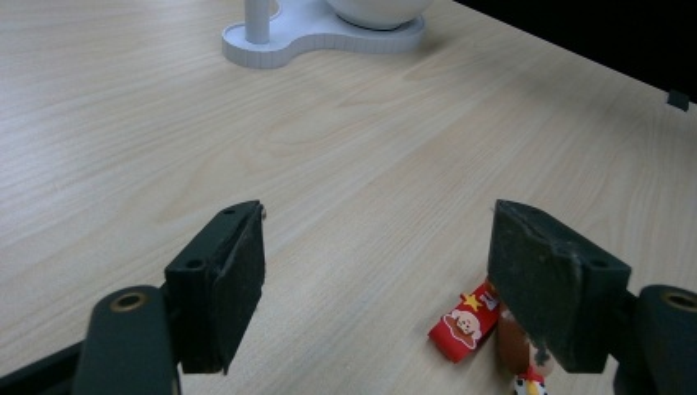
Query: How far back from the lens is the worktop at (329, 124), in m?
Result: 0.259
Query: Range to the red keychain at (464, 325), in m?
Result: 0.153
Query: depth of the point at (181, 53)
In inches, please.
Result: 11.5
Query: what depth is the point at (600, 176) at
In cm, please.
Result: 27.2
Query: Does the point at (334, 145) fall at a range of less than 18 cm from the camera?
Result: no
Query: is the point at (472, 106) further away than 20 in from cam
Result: no
